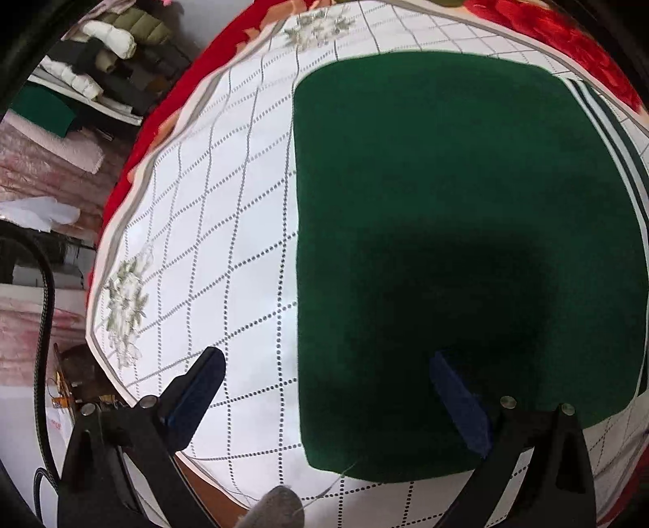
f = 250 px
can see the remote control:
No
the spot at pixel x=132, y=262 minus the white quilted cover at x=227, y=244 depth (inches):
2.0
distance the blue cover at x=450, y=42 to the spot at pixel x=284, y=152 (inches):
Not in the image
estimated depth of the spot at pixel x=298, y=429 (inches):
7.0
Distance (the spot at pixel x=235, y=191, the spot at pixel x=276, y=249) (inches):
3.5
